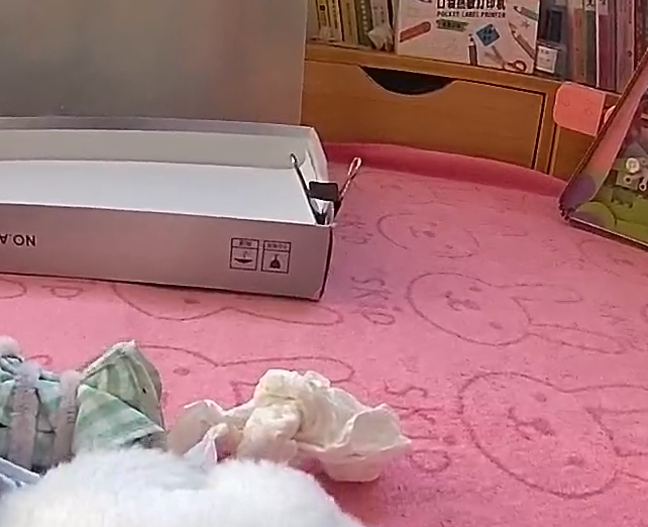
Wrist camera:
So is pixel (416, 314) further from the camera than 0.2 meters, would you say?
A) No
B) Yes
Answer:
B
Given pixel (273, 341) and pixel (116, 396), return the one farther from the camera.
A) pixel (273, 341)
B) pixel (116, 396)
Answer:
A
Which object lies further away from the lens, pixel (479, 451) or pixel (428, 118)?
A) pixel (428, 118)
B) pixel (479, 451)
Answer:
A
What's the distance to pixel (27, 149) from the camera position?
A) 0.862 meters
B) 0.181 meters
C) 0.513 meters
D) 0.305 meters
Answer:
C
how about pixel (421, 175), is it farther than 0.3 meters from the camera
A) No
B) Yes
Answer:
B
How much distance lies between pixel (27, 149) and pixel (116, 396), point to point?
A) 0.210 meters
B) 0.711 meters
C) 0.386 meters
Answer:
C
